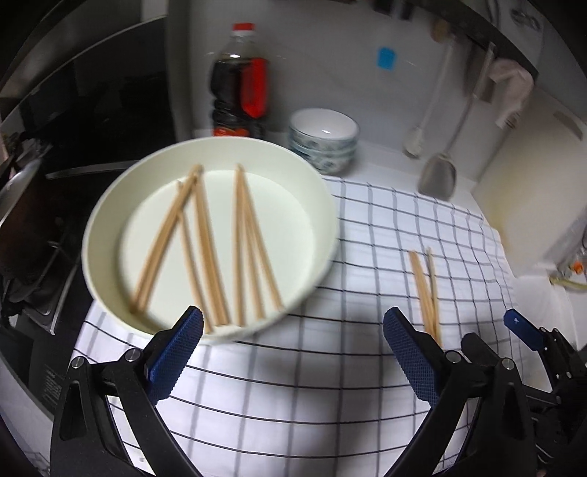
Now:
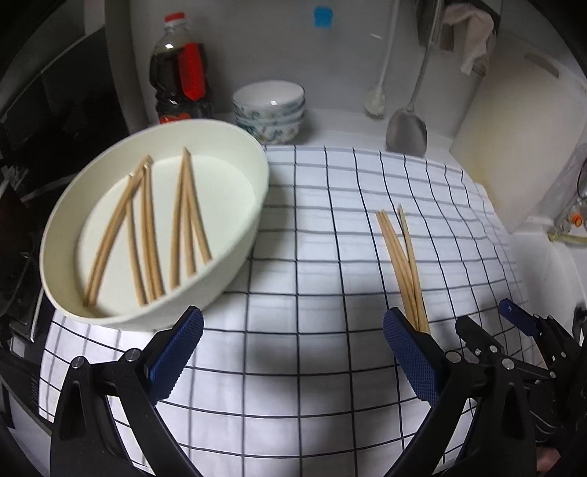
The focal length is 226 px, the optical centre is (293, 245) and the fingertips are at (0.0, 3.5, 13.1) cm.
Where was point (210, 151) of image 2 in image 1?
[266, 172]
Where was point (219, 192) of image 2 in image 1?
[277, 217]
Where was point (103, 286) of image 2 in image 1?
[155, 294]
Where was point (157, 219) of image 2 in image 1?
[215, 234]
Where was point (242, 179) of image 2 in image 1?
[297, 207]
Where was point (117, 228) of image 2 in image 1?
[169, 235]
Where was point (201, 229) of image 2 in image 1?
[263, 252]
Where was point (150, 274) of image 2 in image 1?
[211, 292]
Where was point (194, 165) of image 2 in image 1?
[249, 183]
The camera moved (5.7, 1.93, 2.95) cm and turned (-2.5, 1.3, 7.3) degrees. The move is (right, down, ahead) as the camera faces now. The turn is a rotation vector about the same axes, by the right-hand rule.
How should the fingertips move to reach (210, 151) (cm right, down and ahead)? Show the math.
Same point in image 1: (266, 172)
Lens distortion: too large to triangulate
Depth ≈ 29.1 cm
Right of the camera ≈ -12.0 cm
Down from the camera ≈ -13.6 cm
From the fingertips = (right, down, depth) - fingertips = (-12.0, -13.6, 29.1) - (0.0, 3.5, 13.1) = (-12.0, -17.1, 16.0) cm
Would closing now pinch that exact spot? no
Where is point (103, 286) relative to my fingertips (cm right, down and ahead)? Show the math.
Same point in image 1: (155, 294)
Lens distortion: too large to triangulate
Depth ≈ 17.5 cm
Right of the camera ≈ -20.4 cm
Down from the camera ≈ 4.4 cm
From the fingertips = (right, down, depth) - fingertips = (-20.4, 4.4, 17.5) - (0.0, 3.5, 13.1) = (-20.4, 0.9, 4.4) cm
Would closing now pinch that exact spot? no
